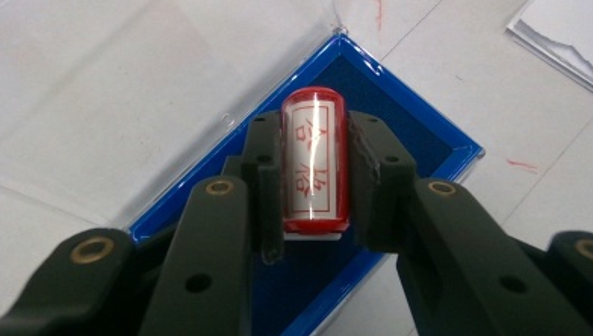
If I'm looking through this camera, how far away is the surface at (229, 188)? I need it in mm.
Roughly 80 millimeters from the viewpoint.
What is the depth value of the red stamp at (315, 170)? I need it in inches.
4.0 inches.
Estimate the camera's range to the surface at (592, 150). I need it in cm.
Approximately 15.2 centimeters.
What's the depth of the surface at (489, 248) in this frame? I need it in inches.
Roughly 2.4 inches.
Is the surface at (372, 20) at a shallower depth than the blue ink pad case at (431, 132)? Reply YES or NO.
NO
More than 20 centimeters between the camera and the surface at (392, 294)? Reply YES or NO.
NO
